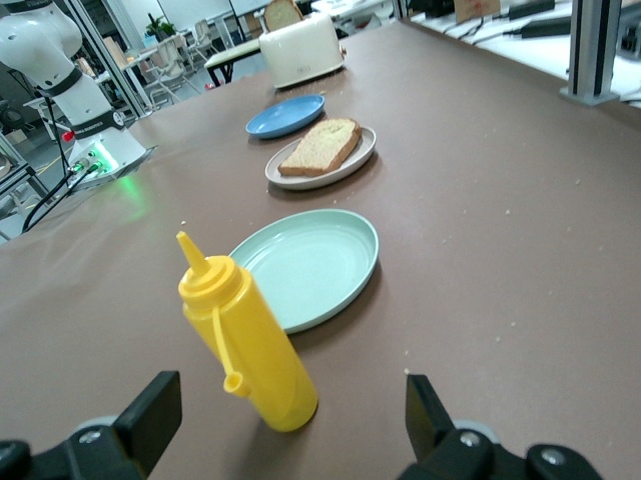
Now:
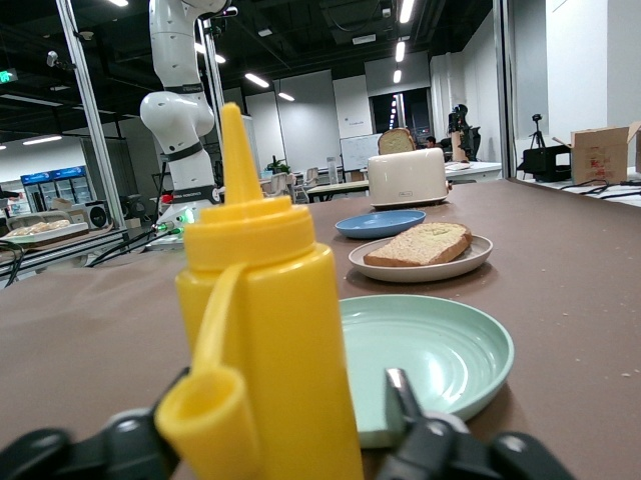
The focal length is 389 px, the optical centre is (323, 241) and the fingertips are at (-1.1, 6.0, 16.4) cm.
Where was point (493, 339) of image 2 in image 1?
[369, 237]
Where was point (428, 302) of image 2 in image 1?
[328, 213]
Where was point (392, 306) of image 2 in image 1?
[303, 222]
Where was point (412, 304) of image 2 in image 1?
[317, 218]
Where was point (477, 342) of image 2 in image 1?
[362, 239]
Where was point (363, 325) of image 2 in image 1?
[285, 241]
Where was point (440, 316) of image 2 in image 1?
[337, 223]
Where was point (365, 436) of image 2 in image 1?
[292, 328]
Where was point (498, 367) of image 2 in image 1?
[372, 257]
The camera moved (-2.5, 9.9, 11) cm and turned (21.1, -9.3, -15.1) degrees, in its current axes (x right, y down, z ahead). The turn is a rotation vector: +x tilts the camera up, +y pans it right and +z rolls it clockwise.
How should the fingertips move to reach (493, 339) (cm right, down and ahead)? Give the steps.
Same point in image 1: (369, 237)
Lens distortion: small
With the camera's turn undone = (369, 237) rotated by (-21.1, 9.3, 15.1) degrees = (420, 411)
Parallax in x = 420 - 493 = -73 px
Pixels from centre = 420 - 323 = 97 px
Depth = (focal length * move right - pixels from centre * move ahead) / parallax = (389 * (-2.5) - 97 * 11) / (-73) = (-972.5 - 1067) / (-73) = -2039.5 / (-73) = 27.9 cm
Right of the camera = (x - centre x) * depth / focal length = (493 - 323) * 27.9 / 389 = 12.2 cm
Down from the camera = (y - centre y) * depth / focal length = (339 - 241) * 27.9 / 389 = 7.0 cm
From the fingertips = (right, down, depth) - fingertips = (12.2, 7.0, 27.9) - (-1.1, 6.0, 16.4) = (13.3, 1.0, 11.5) cm
Would the fingertips close on that exact spot? no
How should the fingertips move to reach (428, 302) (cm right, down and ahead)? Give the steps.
Same point in image 1: (328, 213)
Lens distortion: small
With the camera's turn undone = (328, 213) rotated by (-21.1, 9.3, 15.1) degrees = (381, 370)
Parallax in y = 370 - 302 = 68 px
Pixels from centre = 370 - 241 = 129 px
Depth = (focal length * move down - pixels from centre * move ahead) / parallax = (389 * 9.9 - 129 * 11) / 68 = (3851.1 - 1419) / 68 = 2432.1 / 68 = 35.8 cm
Right of the camera = (x - centre x) * depth / focal length = (428 - 323) * 35.8 / 389 = 9.7 cm
Down from the camera = (y - centre y) * depth / focal length = (302 - 241) * 35.8 / 389 = 5.6 cm
From the fingertips = (right, down, depth) - fingertips = (9.7, 5.6, 35.8) - (-1.1, 6.0, 16.4) = (10.8, -0.4, 19.4) cm
Would the fingertips close on that exact spot? no
